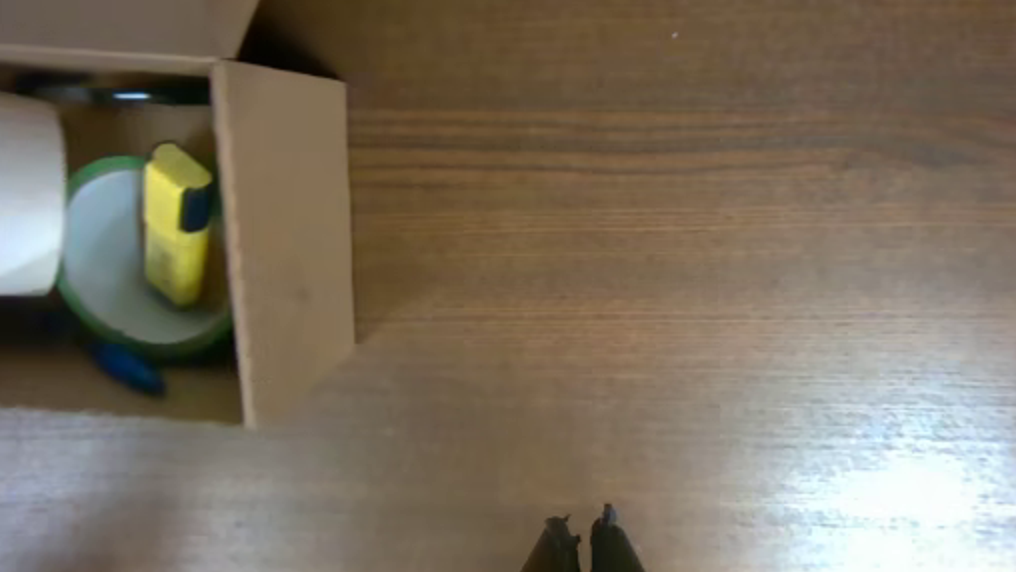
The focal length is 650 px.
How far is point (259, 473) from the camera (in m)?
0.369
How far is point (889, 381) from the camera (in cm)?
33.3
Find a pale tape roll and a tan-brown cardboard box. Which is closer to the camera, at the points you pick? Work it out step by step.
Pale tape roll: pixel (21, 133), depth ≈ 26.2 cm
Tan-brown cardboard box: pixel (149, 17), depth ≈ 22.3 cm
Depths: 22.3 < 26.2
Closer to the camera: tan-brown cardboard box
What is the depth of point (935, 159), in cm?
30.2
